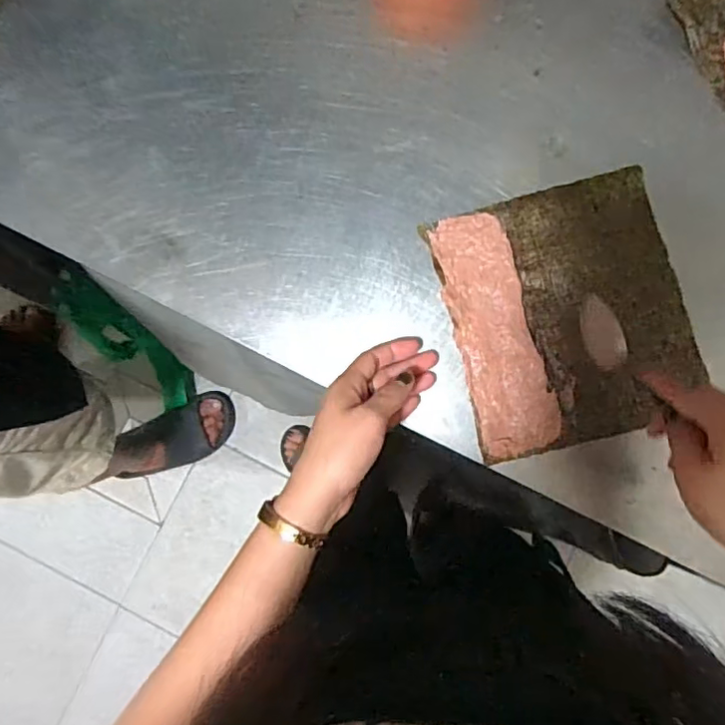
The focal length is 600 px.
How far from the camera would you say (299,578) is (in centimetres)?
36.6

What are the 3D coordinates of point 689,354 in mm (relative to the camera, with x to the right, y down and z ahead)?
(256, -5, 472)

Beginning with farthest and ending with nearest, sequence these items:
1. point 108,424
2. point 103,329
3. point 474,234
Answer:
point 103,329 > point 108,424 > point 474,234

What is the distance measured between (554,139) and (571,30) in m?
0.093

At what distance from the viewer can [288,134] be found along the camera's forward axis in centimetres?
51.2

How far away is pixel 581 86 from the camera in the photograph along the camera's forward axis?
501 mm

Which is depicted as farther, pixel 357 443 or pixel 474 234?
pixel 474 234

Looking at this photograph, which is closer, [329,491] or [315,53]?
[329,491]

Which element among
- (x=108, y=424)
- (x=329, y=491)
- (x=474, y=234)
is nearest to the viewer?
(x=329, y=491)

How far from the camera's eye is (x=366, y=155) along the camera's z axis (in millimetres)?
506

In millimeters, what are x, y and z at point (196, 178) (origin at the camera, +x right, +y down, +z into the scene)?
(-139, -153, 507)

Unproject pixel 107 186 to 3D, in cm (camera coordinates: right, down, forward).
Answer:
(-21.0, -14.3, 49.8)

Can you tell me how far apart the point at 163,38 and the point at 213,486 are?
3.143 ft

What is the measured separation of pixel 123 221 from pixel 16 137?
0.111 metres

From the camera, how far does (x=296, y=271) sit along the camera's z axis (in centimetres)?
49.2

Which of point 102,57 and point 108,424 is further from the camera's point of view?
point 108,424

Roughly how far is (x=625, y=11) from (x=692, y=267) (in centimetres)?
22.1

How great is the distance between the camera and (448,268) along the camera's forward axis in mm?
477

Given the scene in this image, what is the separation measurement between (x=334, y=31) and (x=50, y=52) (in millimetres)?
239

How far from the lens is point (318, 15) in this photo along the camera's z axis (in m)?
0.524

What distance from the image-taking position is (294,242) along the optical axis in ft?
1.628

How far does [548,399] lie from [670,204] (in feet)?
0.622

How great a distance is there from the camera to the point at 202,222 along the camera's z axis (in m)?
0.498
